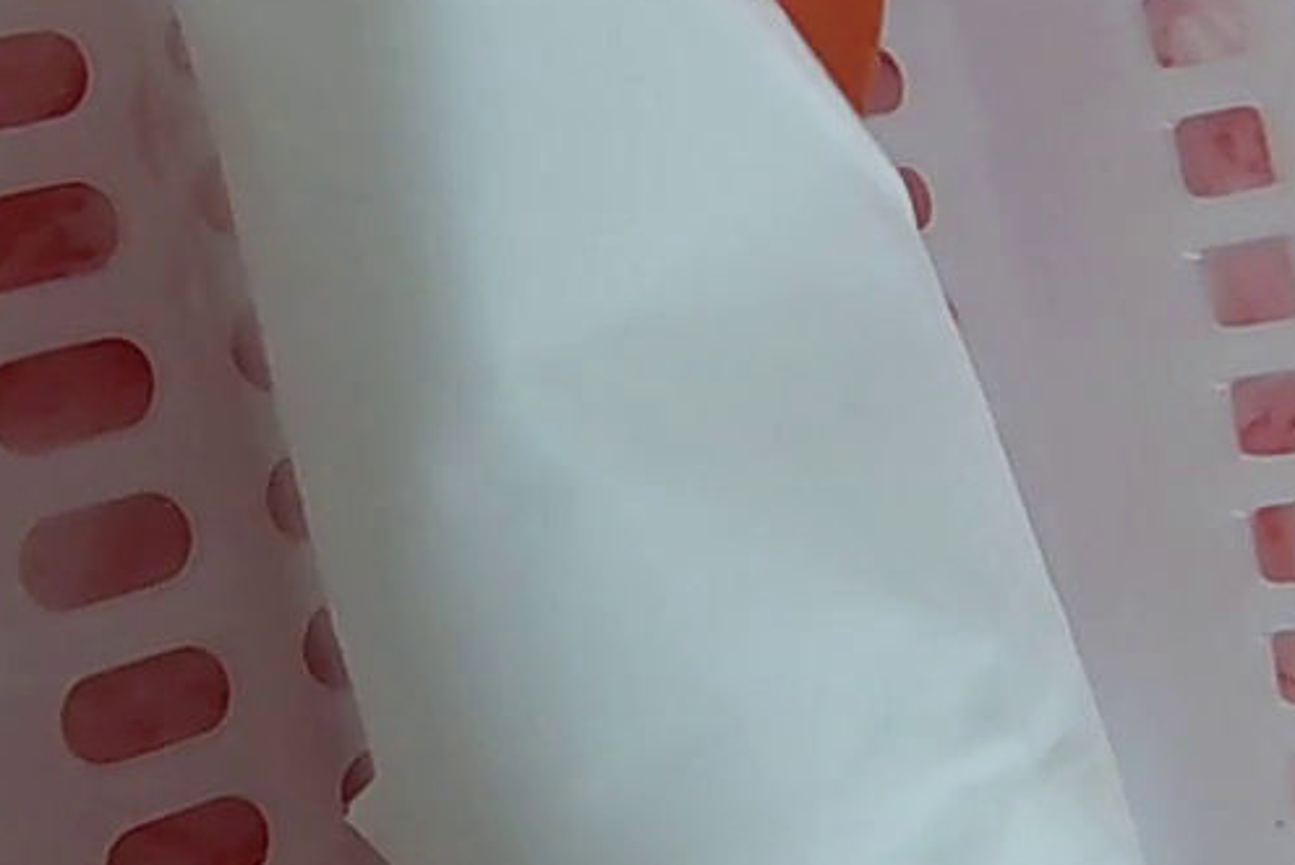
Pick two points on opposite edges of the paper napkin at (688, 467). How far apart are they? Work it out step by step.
Actual size ~ 4.2 cm
Endpoints: (327, 600), (970, 365)
Size in pixels = sqrt((970 - 327)**2 + (600 - 365)**2) = 685 px
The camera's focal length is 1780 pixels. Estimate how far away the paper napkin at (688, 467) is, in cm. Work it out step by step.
Depth = focal length * actual size / size in pixels = 1780 * 4.2 / 685 = 10.9 cm
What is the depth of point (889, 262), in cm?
10.7
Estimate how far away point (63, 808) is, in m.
0.100
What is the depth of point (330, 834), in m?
0.109
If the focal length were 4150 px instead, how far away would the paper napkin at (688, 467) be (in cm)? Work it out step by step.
Depth = focal length * actual size / size in pixels = 4150 * 4.2 / 685 = 25.4 cm
